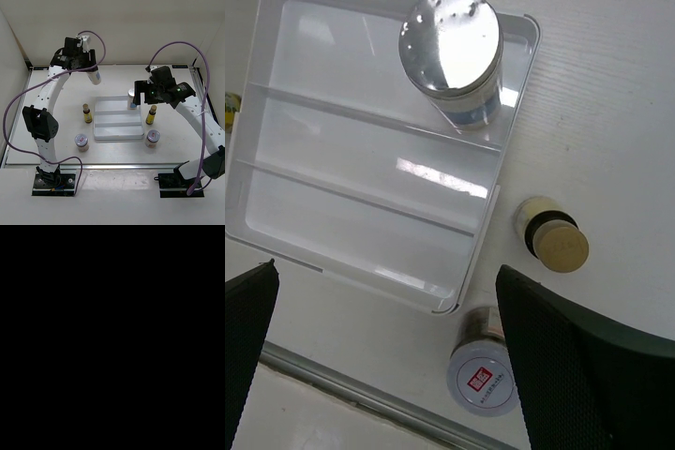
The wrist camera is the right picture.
> whats the distance to the tray seen at (364, 192) from the gripper fingers
Around 247 millimetres
> Measure the sideways offset of the metal rail seen at (382, 403) from the jaws.
16 millimetres left
> If the end effector travels 50 millimetres straight along where it's pointed, does it stop short of the metal rail seen at (382, 403)? Write 1 for yes and 0 for no.
0
